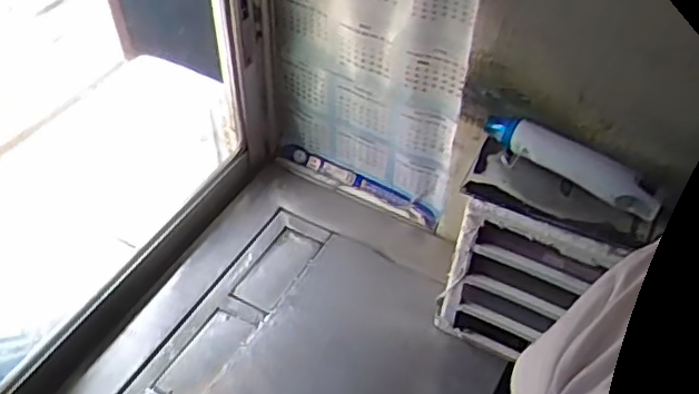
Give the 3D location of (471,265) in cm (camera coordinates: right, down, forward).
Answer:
(15.2, 8.5, 87.1)

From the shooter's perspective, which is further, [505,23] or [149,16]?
[149,16]

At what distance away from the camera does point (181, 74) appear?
1327mm

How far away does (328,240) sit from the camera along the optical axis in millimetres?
1087

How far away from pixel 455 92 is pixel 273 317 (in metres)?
0.404

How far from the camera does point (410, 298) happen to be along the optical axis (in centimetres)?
102.5

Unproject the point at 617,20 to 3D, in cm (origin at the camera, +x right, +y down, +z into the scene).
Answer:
(28.5, -18.8, 74.6)

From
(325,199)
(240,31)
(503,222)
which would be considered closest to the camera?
(503,222)

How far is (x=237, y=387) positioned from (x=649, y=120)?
24.04 inches

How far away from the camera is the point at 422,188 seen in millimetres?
1091

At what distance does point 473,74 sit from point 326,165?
0.376 m

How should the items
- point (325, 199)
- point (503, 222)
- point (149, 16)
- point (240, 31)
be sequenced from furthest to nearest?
point (149, 16) > point (325, 199) > point (240, 31) > point (503, 222)

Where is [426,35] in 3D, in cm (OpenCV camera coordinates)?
(10.1, -21.1, 91.4)

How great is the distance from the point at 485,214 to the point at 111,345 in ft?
1.763

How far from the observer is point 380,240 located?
1103 millimetres

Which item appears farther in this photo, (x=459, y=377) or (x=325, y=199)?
(x=325, y=199)

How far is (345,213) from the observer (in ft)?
3.725

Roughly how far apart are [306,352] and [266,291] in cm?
11.3

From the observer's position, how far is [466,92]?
900 millimetres

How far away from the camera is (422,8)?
0.891 meters

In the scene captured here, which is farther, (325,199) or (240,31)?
(325,199)

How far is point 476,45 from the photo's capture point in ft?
2.766

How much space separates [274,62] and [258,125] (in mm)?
136
